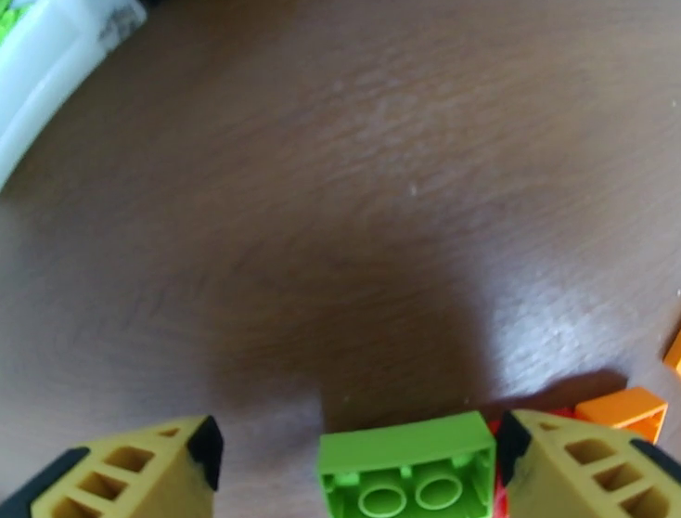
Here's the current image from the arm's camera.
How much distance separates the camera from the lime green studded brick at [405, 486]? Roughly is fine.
It's roughly 9 cm from the lens.

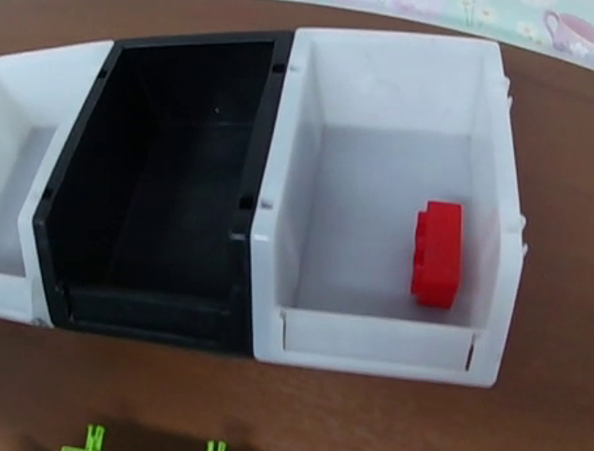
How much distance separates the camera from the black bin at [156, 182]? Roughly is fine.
It's roughly 36 cm from the lens.

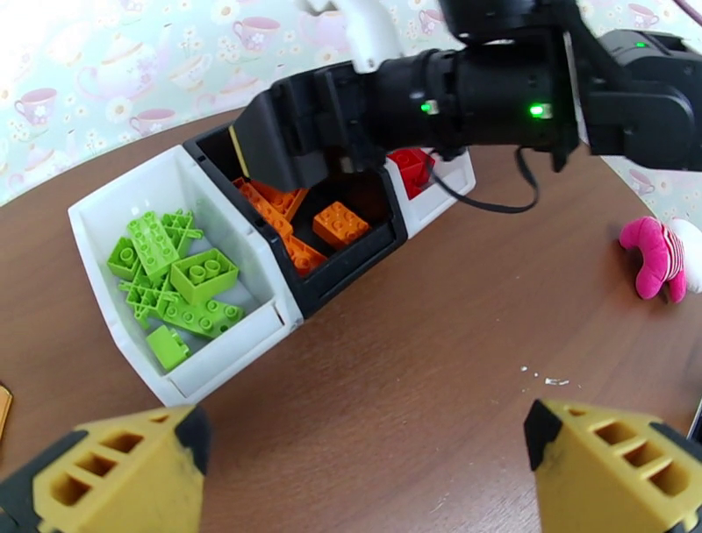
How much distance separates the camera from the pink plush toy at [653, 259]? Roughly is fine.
It's roughly 35 cm from the lens.

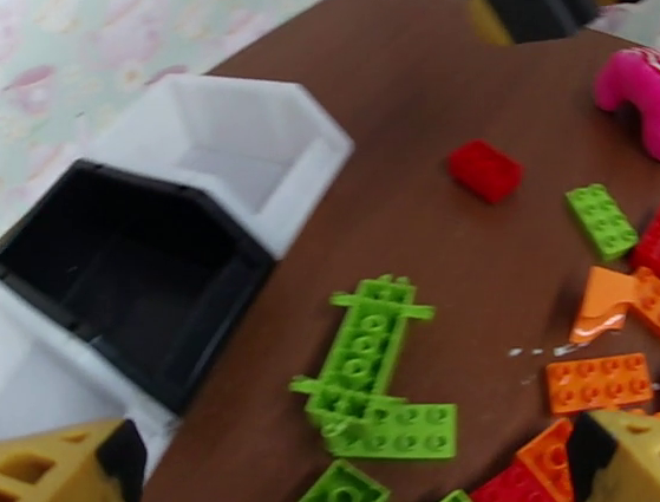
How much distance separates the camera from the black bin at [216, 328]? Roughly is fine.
It's roughly 28 cm from the lens.

